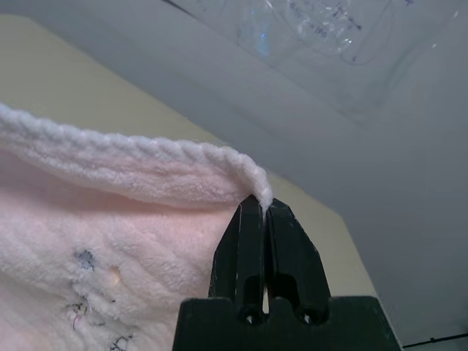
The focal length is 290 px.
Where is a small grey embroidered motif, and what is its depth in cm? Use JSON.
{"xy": [85, 257], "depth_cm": 14.5}
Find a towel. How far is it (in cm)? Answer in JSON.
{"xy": [114, 219], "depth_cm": 14.4}
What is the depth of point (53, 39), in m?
0.777
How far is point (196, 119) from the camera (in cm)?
88.7
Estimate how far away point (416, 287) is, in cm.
114.5
